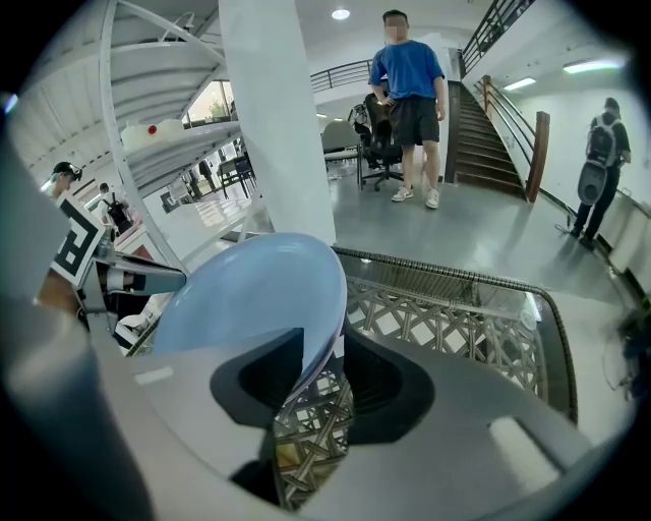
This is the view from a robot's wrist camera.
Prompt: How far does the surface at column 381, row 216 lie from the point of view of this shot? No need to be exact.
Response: The surface at column 381, row 216 sits about 1.16 m away.

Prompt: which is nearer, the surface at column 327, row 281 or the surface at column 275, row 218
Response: The closer one is the surface at column 327, row 281.

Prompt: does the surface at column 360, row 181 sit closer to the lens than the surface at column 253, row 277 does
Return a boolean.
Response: false

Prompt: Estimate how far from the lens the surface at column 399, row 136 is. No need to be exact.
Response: I'd estimate 1.00 m.

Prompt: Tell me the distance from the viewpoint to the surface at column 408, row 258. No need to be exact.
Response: Roughly 0.78 m.

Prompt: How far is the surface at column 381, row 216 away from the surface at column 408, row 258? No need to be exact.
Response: 0.50 m or so.

